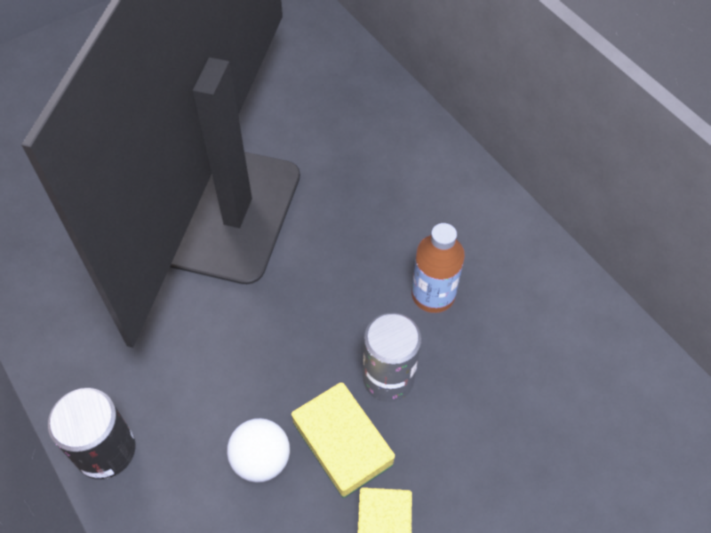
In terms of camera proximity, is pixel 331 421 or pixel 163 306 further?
pixel 163 306

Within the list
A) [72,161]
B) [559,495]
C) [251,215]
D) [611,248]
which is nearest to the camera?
[72,161]

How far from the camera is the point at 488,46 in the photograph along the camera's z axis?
1.11 metres

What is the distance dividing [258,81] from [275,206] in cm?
26.3

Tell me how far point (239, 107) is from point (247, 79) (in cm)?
4.3

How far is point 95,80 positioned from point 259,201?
487mm

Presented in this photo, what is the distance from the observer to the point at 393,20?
129.3 cm

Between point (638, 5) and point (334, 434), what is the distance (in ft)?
6.15

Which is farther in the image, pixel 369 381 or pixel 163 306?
pixel 163 306

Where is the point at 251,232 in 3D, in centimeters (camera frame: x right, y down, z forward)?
(-14.7, -4.9, 115.1)

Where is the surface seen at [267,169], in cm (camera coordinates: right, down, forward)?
(-13.1, -14.6, 121.1)

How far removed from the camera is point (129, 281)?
2.871 feet

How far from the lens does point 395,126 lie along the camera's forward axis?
4.170ft

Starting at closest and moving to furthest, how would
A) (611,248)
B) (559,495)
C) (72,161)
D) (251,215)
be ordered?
(72,161) → (559,495) → (611,248) → (251,215)

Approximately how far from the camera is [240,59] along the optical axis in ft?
3.52

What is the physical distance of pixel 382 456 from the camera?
955mm

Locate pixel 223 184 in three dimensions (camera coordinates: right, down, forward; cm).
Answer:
(-17.5, -10.9, 107.1)

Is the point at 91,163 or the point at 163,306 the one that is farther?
the point at 163,306

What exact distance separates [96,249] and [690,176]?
0.64 meters

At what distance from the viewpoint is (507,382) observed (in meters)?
1.04

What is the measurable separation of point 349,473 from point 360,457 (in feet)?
0.07

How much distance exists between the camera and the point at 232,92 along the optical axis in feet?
3.25

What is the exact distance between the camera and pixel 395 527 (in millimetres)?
919
